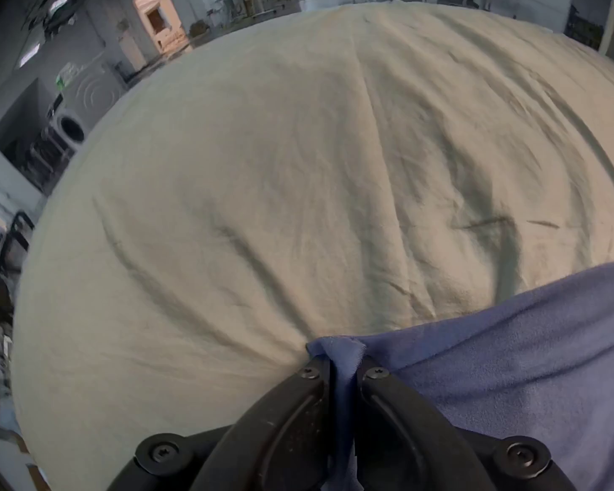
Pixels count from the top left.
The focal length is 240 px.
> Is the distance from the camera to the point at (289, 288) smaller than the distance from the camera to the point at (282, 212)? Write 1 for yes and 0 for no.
1
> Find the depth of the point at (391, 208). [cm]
12.0 centimetres
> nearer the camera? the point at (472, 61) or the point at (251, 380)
the point at (251, 380)
